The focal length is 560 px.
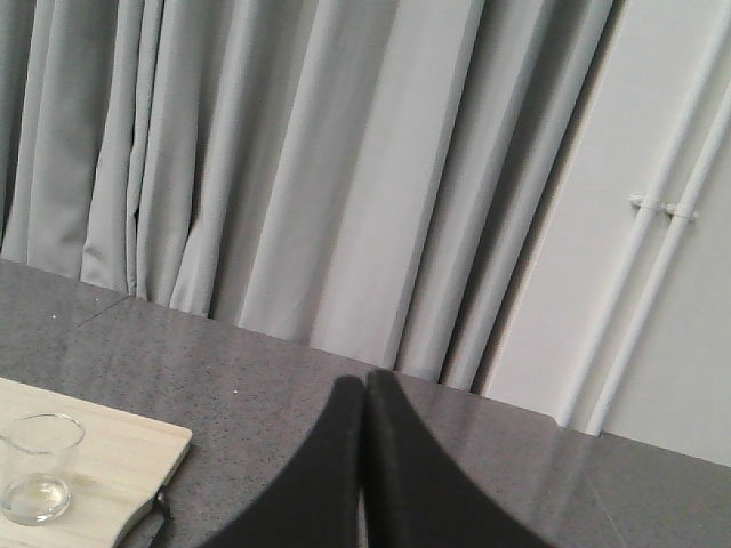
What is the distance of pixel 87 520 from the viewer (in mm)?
406

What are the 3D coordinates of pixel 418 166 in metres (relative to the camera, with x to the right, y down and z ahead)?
(0.068, -0.135, 0.784)

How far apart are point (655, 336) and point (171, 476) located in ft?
2.213

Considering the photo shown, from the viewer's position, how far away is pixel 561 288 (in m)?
0.815

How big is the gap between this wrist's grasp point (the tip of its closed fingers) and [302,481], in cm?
4.3

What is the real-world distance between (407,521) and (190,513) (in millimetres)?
459

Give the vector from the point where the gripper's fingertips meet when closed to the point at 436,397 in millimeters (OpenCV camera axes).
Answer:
(96, 164, 688)

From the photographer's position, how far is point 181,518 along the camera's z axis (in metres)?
0.454

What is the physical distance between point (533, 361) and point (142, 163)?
63.9 centimetres

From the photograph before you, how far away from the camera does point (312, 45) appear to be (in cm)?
74.6

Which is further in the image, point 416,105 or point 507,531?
point 416,105

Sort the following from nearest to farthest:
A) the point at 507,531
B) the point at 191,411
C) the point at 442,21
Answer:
the point at 507,531 < the point at 191,411 < the point at 442,21

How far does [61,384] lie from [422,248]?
47.8cm

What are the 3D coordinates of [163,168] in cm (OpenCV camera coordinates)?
(-29.3, -13.3, 79.8)

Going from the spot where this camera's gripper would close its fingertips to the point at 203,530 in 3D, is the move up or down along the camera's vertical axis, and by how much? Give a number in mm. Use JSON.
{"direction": "down", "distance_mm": 182}

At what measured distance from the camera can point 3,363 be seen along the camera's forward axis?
59.3 cm

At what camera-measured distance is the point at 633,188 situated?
0.780m

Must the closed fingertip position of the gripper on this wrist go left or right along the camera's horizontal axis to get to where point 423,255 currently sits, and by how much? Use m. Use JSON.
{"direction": "right", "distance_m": 0.078}

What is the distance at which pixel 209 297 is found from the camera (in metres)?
0.849

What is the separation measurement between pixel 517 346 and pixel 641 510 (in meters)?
0.259

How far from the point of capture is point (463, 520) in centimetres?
6.6

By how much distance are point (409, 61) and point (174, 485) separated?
0.592 m

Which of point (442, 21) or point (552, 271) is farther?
point (552, 271)

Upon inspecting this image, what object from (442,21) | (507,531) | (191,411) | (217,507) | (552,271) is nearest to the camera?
(507,531)

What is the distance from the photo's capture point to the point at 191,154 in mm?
812

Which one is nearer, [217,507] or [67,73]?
[217,507]

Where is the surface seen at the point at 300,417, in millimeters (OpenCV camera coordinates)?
(-80, 181, 652)
